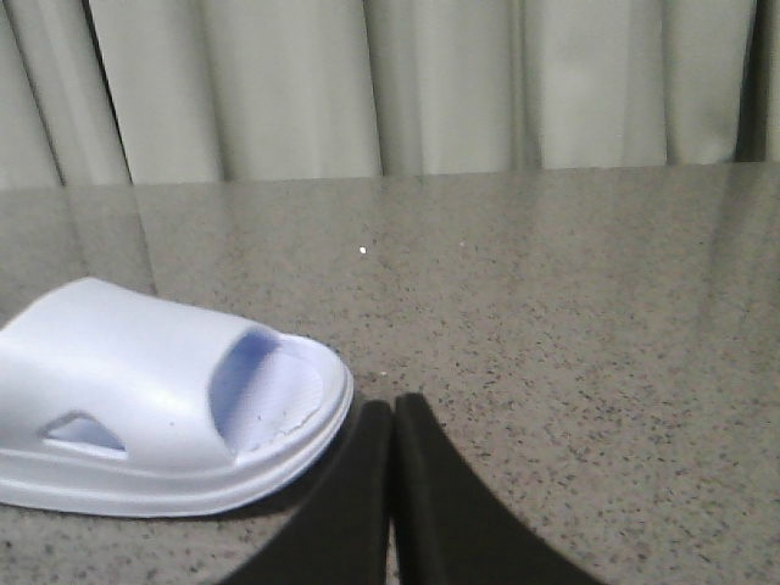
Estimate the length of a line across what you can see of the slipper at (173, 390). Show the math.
Physical size ≈ 8.7 cm
Edge pixels: (159, 516), (183, 304)
Apparent size = √((183 − 159)² + (516 − 304)²) = 213 px
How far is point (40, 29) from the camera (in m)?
0.578
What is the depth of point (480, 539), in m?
0.068
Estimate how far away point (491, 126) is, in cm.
59.1
